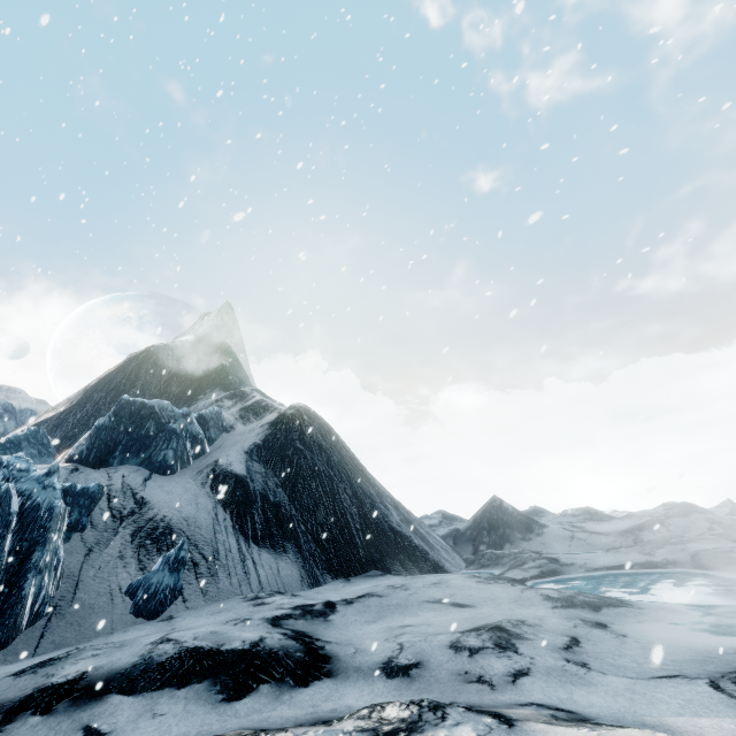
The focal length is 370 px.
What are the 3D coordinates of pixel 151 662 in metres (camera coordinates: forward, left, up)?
(6.07, 3.58, -4.87)

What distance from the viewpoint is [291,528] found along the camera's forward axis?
54.1ft

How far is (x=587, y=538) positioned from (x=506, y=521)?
5229 mm

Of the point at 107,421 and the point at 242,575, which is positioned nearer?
the point at 242,575

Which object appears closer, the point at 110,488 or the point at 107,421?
the point at 110,488

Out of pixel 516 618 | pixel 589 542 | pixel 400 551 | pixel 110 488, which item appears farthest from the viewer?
pixel 589 542

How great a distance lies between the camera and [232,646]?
639cm

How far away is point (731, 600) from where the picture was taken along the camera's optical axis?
9.34m

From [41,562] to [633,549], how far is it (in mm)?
23342

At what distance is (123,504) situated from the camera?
15.0 meters

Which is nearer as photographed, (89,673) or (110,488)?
(89,673)

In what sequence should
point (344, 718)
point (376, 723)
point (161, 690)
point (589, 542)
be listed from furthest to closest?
point (589, 542) → point (161, 690) → point (344, 718) → point (376, 723)

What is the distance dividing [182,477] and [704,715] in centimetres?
1892

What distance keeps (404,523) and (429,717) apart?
17999 millimetres

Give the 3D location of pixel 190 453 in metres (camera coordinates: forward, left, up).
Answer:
(19.69, 9.51, -4.58)

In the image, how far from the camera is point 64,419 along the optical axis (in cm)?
3098

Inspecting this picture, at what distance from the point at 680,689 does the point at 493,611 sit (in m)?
4.93

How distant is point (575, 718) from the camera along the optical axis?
3.78m

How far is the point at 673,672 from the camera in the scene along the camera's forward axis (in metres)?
4.96

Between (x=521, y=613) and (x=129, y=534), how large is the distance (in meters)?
13.4

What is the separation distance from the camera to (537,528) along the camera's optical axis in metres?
26.5

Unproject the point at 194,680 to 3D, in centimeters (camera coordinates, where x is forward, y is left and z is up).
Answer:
(558, 262, -473)

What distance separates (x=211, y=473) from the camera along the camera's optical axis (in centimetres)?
1825
